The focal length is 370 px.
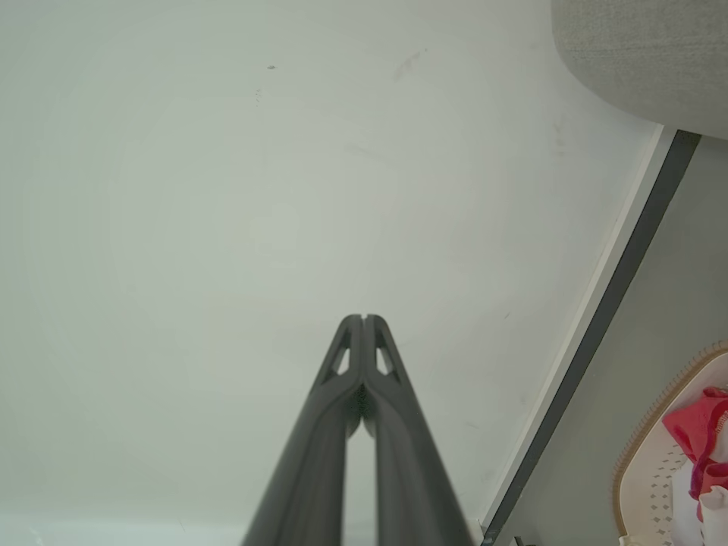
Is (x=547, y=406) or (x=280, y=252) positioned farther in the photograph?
(x=547, y=406)

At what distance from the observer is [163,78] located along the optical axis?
458mm

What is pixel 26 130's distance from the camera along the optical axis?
473 mm

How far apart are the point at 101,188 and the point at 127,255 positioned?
0.101m

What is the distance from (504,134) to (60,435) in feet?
3.267

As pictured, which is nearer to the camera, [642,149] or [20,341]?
[642,149]

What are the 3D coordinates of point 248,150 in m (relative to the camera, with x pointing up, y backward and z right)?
(0.161, -0.501, -0.154)

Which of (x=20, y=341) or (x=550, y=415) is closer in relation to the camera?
(x=20, y=341)

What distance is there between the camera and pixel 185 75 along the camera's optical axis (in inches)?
18.03

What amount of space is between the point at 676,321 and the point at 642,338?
6.8 cm

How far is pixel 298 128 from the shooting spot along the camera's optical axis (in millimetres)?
492

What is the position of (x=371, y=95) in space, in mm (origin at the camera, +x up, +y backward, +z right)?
(222, -479, 9)

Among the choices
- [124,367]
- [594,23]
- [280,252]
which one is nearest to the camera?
[594,23]

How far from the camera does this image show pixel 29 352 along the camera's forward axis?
62.7 cm

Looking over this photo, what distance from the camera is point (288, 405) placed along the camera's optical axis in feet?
2.326

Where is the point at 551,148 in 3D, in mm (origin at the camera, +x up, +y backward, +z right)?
(173, -518, 258)

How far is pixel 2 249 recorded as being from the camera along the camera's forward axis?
54.2cm

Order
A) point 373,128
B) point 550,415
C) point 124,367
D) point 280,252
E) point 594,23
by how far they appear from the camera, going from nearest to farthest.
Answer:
point 594,23 < point 373,128 < point 280,252 < point 124,367 < point 550,415

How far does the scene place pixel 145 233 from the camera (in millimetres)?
544

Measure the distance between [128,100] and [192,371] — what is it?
1.448ft

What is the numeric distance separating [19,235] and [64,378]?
0.285m

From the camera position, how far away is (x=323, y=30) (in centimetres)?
44.6

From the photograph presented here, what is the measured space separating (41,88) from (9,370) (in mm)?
515
